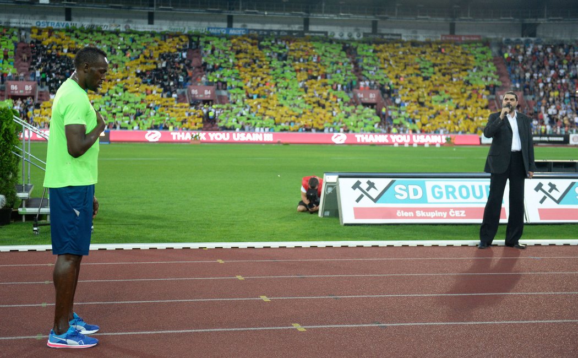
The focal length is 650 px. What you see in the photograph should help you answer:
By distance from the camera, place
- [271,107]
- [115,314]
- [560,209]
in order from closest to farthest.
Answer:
[115,314] → [560,209] → [271,107]

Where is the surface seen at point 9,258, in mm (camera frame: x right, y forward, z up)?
(-3232, 7574, -920)

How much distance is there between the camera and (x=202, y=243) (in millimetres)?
8789

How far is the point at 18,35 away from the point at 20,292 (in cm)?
4883

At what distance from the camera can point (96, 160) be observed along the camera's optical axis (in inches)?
175

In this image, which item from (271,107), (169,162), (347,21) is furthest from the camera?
(347,21)

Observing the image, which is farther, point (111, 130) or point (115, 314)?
point (111, 130)

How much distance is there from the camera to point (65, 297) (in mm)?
4355

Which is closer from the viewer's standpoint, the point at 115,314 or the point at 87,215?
the point at 87,215

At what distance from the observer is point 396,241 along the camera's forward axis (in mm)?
9039

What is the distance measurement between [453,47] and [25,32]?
35.4 m

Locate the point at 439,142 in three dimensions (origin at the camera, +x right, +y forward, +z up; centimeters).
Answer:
(1032, 4488, 251)

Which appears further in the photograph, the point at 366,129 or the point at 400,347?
the point at 366,129

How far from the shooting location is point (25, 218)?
11.1 m

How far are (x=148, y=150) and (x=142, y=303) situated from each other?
90.8 feet

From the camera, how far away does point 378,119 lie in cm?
4853

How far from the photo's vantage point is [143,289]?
612 cm

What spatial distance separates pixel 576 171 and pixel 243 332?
13.1 meters

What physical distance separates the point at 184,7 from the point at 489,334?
2044 inches

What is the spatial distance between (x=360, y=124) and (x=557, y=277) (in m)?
40.9

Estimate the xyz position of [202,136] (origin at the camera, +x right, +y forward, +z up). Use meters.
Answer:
(-5.55, 41.94, 2.73)

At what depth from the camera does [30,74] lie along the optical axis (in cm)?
4656

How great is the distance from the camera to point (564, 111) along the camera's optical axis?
167ft
